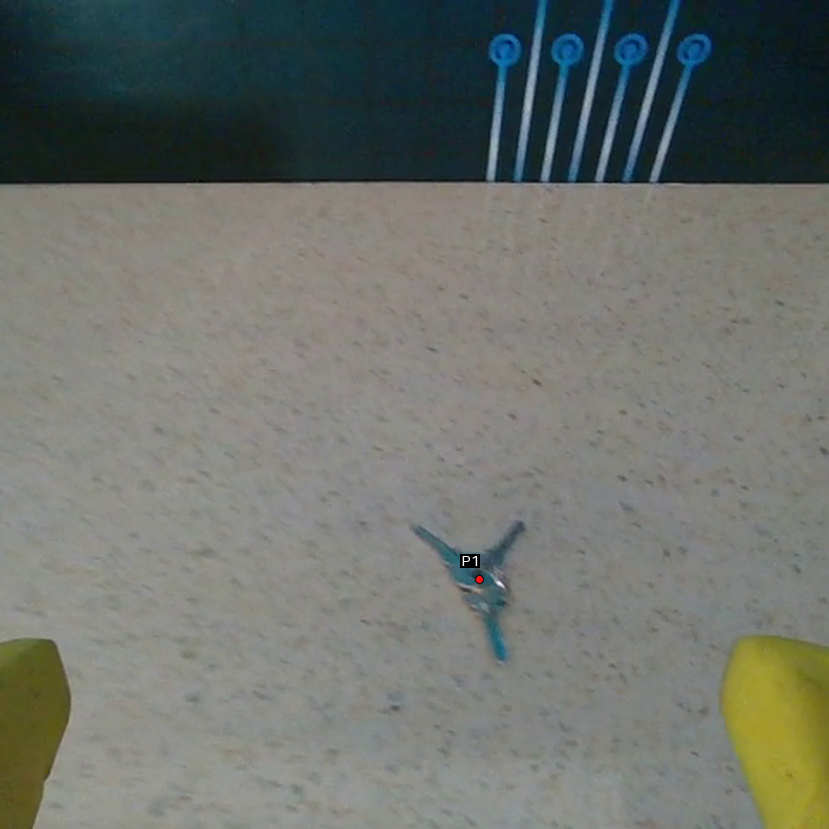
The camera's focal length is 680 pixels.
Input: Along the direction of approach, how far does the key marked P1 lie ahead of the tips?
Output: ~15.3 centimetres
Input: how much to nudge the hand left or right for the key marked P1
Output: 3.8 centimetres to the right
